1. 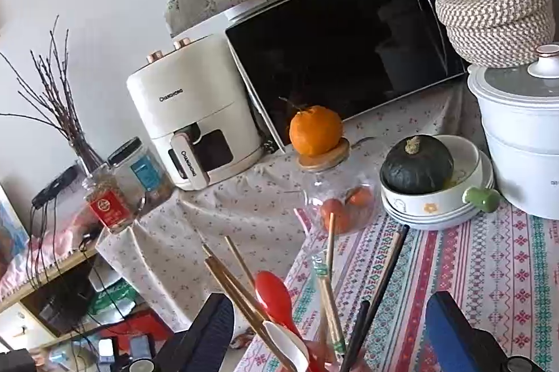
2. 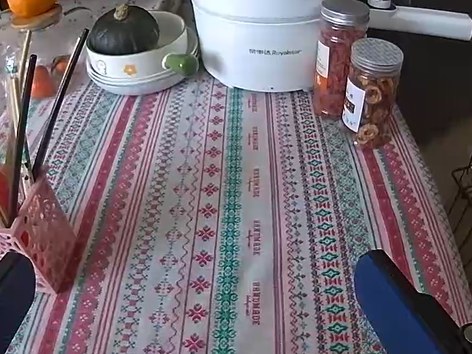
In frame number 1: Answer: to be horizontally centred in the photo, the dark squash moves left.
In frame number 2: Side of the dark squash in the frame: left.
